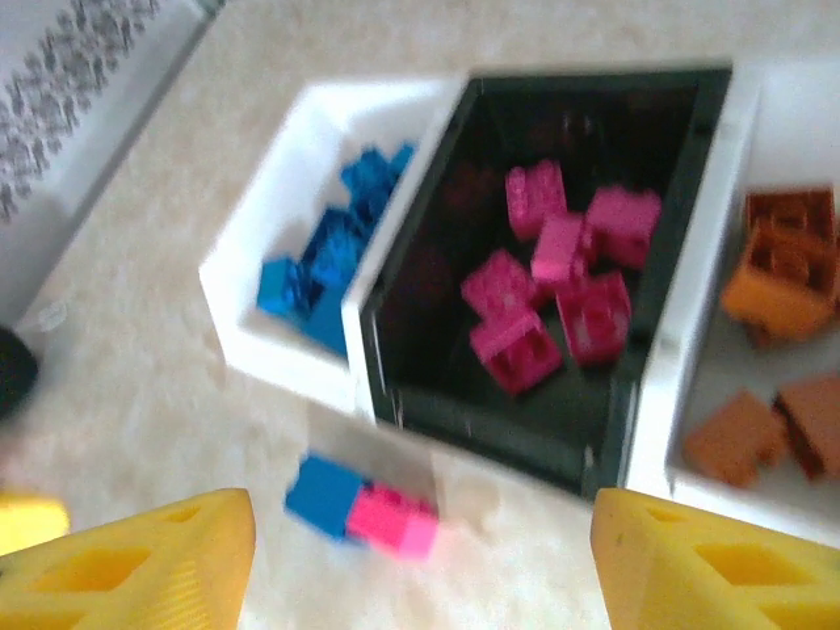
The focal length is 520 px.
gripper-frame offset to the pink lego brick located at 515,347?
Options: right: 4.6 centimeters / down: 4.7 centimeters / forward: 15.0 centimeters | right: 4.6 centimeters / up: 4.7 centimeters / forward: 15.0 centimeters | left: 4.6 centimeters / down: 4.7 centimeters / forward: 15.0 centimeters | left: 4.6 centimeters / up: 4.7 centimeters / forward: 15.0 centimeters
right: 4.6 centimeters / down: 4.7 centimeters / forward: 15.0 centimeters
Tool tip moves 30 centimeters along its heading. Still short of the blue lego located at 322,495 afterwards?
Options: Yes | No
No
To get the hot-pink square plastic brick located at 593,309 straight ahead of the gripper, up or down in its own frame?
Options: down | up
down
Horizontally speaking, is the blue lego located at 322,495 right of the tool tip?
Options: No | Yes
No
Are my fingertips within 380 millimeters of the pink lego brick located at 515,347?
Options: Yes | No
Yes
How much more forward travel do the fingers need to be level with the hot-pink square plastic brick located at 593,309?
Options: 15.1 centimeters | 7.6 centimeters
15.1 centimeters
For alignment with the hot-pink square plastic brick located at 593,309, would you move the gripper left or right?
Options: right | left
right
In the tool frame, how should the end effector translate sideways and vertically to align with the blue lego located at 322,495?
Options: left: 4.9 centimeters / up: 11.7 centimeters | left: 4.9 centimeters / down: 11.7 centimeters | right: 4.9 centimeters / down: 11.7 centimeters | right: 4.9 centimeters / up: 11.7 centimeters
left: 4.9 centimeters / down: 11.7 centimeters
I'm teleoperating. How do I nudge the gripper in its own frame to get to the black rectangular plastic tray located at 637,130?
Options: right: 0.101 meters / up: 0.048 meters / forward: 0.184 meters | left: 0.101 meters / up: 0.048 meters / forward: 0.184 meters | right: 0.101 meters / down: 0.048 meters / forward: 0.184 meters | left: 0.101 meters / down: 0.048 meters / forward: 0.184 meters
right: 0.101 meters / up: 0.048 meters / forward: 0.184 meters
